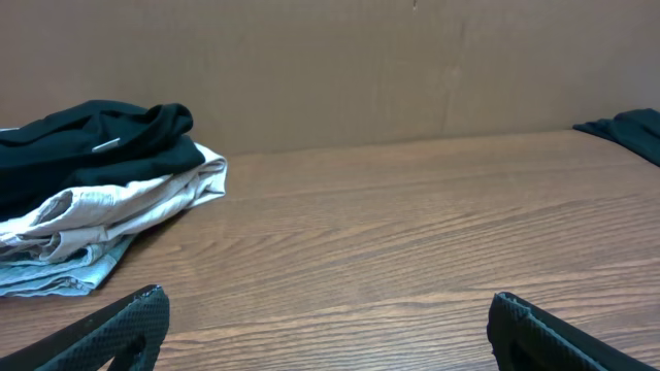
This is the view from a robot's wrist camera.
Give the along-axis distance from the fingertip plane to the black cloth at column 48, row 160. Give it in inches. Approx. 8.9 in
Do we move right or left to line up with the black cloth at column 48, row 160? Left
